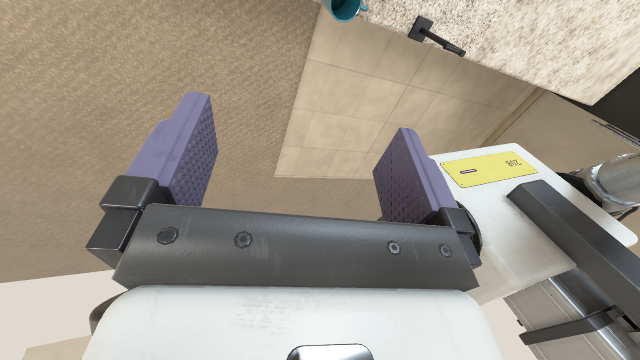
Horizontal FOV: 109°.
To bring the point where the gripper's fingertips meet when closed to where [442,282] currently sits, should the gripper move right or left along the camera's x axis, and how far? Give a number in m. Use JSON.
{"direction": "right", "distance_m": 0.043}

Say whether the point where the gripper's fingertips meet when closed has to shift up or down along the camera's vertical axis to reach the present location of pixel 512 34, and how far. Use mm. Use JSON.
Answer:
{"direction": "up", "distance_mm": 497}

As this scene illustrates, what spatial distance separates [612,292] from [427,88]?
210.7cm

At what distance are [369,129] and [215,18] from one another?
1.49 metres

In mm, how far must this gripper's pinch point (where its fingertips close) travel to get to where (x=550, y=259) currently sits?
443

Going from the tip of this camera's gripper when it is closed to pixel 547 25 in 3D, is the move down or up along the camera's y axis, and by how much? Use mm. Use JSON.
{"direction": "up", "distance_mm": 539}

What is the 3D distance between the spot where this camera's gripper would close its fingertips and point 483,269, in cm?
38.8

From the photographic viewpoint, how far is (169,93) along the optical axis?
1513mm

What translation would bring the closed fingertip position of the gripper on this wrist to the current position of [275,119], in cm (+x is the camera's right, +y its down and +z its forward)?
(-35.2, -46.7, 175.5)

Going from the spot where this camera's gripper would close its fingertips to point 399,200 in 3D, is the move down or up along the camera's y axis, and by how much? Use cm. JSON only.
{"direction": "down", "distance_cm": 3.3}

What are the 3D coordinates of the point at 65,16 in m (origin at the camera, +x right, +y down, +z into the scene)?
(-1.231, -0.791, 1.127)

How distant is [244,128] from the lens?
1.86 meters

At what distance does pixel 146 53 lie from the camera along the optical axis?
1325 millimetres

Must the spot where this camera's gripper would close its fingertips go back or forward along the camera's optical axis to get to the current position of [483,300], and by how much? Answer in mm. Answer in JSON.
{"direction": "forward", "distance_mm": 247}

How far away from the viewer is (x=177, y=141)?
8.4 centimetres

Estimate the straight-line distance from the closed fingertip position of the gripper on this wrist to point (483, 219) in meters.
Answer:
0.40

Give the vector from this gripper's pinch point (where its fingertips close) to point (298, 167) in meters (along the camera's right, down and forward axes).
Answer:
(-0.209, -0.104, 2.224)

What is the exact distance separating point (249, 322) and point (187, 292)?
1.6 cm

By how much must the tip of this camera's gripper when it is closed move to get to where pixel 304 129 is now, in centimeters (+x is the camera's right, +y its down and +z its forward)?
(-12.7, -41.7, 189.8)

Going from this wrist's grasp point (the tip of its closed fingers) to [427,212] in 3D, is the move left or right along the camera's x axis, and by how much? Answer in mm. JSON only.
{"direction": "right", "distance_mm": 52}
